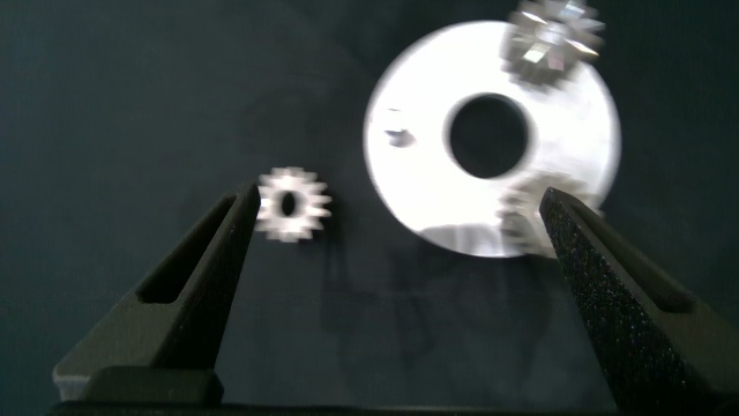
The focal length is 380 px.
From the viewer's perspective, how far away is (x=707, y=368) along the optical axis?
0.215 ft

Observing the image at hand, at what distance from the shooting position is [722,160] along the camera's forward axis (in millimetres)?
206

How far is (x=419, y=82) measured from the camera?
0.717 ft

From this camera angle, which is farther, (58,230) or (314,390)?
(58,230)

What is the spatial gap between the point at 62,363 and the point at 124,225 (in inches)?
8.22

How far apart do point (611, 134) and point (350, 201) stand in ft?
0.494

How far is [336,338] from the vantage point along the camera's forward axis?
0.222 m

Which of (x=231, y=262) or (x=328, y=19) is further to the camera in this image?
(x=328, y=19)

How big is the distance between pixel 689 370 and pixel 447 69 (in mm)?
187

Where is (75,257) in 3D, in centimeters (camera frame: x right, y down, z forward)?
(-19.4, 3.3, 24.5)

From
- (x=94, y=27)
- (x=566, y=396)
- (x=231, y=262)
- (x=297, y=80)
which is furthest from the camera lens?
(x=94, y=27)

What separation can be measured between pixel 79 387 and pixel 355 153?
184mm

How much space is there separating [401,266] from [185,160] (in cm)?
15.4

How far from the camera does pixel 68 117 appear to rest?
0.836ft

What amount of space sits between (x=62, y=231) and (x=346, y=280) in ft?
0.639

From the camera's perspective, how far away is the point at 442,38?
218 mm

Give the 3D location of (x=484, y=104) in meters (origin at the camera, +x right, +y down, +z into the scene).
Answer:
(0.068, -0.061, 0.222)

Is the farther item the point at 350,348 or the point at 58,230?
the point at 58,230

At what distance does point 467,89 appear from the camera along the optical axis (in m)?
0.216

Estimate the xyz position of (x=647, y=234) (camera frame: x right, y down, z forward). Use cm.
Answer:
(15.6, 1.5, 20.8)

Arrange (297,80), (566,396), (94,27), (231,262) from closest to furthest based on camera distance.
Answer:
(231,262) → (566,396) → (297,80) → (94,27)

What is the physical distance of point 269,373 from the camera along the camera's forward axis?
0.225 meters

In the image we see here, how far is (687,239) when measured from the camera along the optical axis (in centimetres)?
20.5
